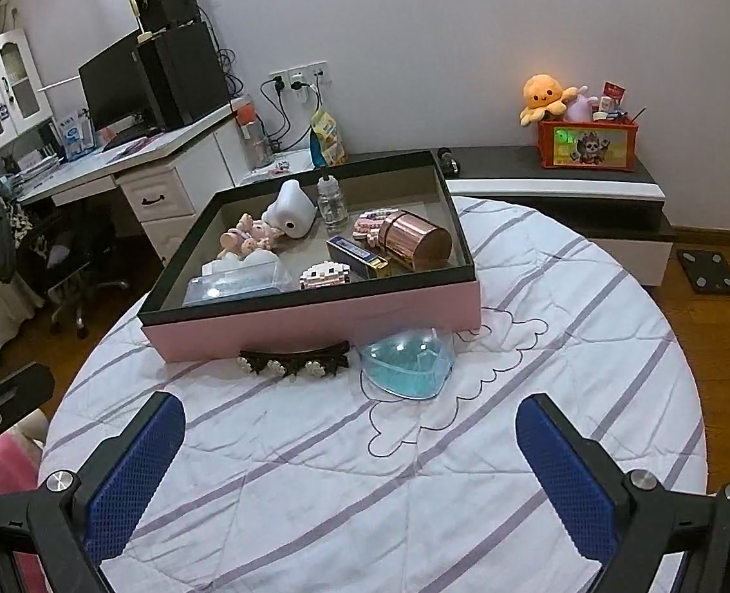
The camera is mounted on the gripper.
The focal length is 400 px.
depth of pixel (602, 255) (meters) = 0.325
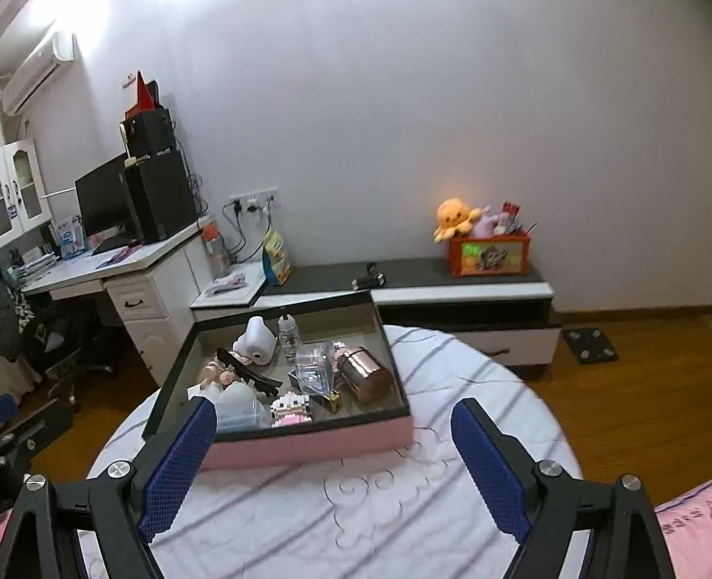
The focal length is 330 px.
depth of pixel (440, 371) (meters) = 0.386
